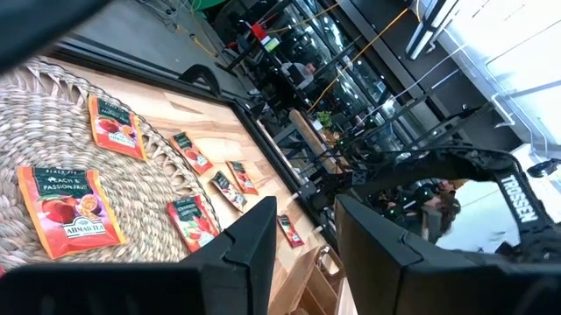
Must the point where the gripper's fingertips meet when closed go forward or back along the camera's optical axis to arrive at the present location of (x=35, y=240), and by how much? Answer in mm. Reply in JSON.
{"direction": "forward", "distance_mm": 83}

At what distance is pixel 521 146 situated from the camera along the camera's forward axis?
10.510 ft

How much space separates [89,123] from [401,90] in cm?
370.4

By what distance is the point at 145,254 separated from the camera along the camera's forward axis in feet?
0.86

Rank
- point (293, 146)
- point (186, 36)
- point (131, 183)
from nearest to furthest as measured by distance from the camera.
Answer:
point (131, 183)
point (293, 146)
point (186, 36)

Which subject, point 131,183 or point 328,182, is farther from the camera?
point 328,182

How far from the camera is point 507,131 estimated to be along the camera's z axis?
3310 mm

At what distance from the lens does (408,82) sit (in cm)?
350.3

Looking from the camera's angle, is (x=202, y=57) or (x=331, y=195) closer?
(x=331, y=195)

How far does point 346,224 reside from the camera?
0.09 m

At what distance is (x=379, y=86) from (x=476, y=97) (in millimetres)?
1145

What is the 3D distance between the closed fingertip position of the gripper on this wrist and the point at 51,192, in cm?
21.8

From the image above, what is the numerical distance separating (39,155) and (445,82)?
4.03 meters

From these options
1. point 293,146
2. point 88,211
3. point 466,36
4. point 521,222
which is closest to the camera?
point 88,211

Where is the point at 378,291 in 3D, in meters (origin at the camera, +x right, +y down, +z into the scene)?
(0.024, 0.033, 0.071)

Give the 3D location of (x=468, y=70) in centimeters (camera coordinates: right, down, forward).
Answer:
(225.8, -109.2, 340.7)

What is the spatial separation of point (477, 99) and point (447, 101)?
0.33 meters

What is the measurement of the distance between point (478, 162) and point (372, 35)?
3.52 metres

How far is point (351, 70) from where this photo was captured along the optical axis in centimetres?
356.1

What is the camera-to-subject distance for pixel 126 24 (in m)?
2.58

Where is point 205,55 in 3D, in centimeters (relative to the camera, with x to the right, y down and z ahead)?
(-108.6, -148.7, 401.0)

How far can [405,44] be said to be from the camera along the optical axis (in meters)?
3.52

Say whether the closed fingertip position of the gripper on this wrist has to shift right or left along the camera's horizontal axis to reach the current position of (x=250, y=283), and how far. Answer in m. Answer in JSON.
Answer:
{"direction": "left", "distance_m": 0.017}

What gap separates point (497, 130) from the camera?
131.37 inches

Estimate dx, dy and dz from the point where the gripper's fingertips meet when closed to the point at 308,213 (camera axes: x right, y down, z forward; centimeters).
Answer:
(6.2, 12.5, 65.3)

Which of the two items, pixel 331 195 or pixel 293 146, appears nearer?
pixel 331 195

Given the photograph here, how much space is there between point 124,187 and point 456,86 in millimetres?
4009
